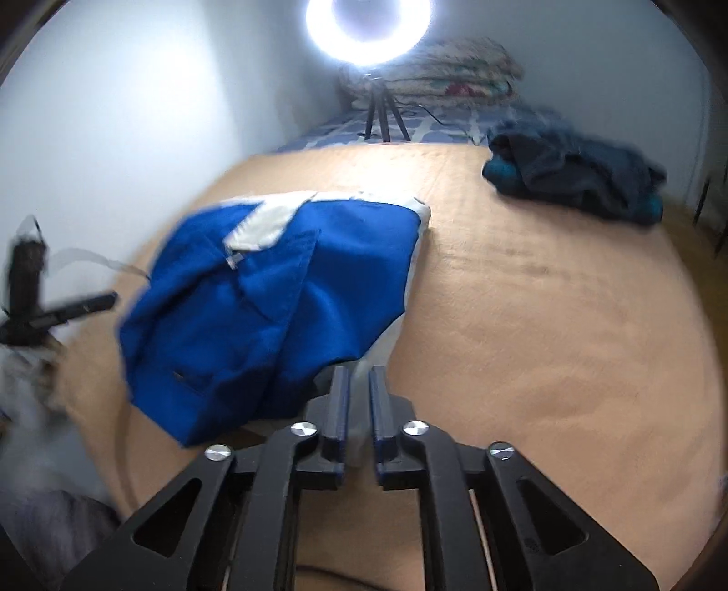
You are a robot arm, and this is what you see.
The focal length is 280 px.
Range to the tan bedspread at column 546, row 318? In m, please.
0.192 meters

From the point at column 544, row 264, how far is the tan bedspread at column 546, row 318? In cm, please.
6.8 centimeters

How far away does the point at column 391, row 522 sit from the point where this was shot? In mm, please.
129 millimeters

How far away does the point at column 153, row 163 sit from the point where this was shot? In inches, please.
16.3 inches

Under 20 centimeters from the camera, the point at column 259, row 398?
Yes

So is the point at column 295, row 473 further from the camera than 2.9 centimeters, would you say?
Yes

